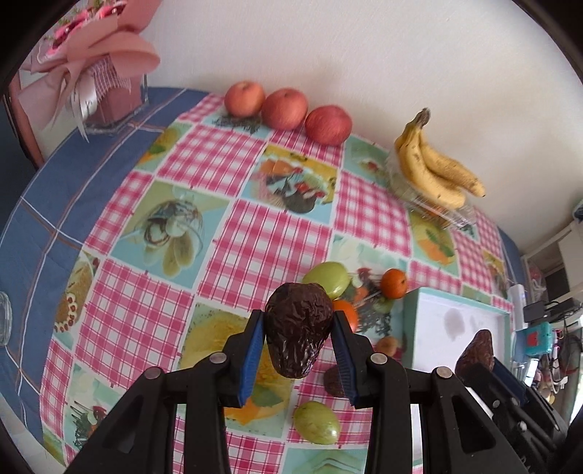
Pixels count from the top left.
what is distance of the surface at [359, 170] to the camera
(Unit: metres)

Roughly 0.351 metres from the viewpoint.

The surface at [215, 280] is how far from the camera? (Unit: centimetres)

I'd say 21.9 centimetres.

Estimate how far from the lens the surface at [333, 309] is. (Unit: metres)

The depth is 0.115 metres.

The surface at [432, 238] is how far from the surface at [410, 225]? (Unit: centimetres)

~5.1 centimetres

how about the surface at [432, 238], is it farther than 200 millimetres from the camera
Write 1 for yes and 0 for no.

1

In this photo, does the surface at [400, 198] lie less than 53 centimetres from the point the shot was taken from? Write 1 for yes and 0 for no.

1

